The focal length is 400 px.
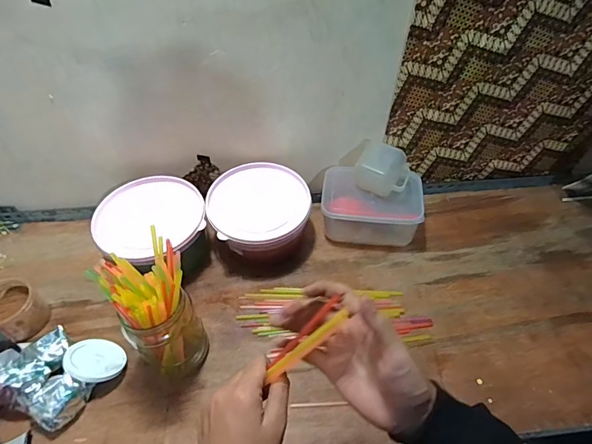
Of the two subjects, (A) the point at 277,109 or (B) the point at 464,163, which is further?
(B) the point at 464,163

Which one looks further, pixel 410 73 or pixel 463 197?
pixel 463 197

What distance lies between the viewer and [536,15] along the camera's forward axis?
2.026ft

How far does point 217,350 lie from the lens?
2.224 ft

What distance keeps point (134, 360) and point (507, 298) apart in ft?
2.16

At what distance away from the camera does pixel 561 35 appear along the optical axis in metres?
0.65

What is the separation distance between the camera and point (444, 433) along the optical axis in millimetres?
383

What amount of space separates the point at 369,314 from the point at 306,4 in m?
0.47

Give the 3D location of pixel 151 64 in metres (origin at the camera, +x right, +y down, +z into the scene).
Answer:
(-0.230, -0.252, 0.649)

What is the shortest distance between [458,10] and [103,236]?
2.262ft

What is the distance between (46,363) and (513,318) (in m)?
0.77

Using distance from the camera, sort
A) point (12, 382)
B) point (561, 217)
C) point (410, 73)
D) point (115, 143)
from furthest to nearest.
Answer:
1. point (561, 217)
2. point (115, 143)
3. point (410, 73)
4. point (12, 382)

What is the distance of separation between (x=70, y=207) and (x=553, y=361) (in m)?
0.96

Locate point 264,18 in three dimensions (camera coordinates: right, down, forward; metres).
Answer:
(-0.046, -0.305, 0.597)

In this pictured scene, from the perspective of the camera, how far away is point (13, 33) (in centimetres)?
59.7

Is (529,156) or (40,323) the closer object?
(40,323)

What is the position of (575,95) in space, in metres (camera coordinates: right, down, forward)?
(0.546, -0.246, 0.737)

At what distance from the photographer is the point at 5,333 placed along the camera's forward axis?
2.204ft

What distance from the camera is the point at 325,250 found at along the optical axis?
79.1 cm

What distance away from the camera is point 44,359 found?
24.64 inches

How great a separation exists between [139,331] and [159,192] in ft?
0.93

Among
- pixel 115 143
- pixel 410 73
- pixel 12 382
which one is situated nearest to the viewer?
pixel 12 382

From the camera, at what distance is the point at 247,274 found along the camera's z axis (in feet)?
2.54
